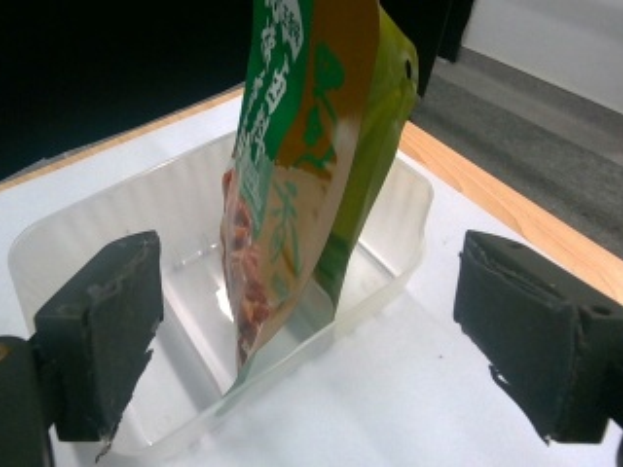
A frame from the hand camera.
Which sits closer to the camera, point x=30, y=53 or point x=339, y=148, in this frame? Point x=339, y=148
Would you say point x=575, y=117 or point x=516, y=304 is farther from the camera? Point x=575, y=117
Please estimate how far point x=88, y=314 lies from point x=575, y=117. Approximately 1796 mm
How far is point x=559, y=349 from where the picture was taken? Approximately 71 mm
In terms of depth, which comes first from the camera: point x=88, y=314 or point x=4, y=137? Point x=88, y=314
